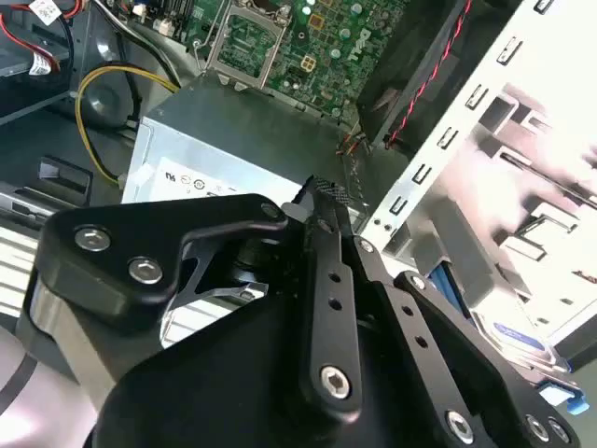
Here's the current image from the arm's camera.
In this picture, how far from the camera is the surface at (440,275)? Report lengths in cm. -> 37.9 centimetres
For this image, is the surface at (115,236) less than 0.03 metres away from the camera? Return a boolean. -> false
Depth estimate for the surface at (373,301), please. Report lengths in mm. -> 104 millimetres
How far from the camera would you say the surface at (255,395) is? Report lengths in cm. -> 6.5 centimetres
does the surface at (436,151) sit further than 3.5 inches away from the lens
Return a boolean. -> true
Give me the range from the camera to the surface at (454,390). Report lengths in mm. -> 76 millimetres
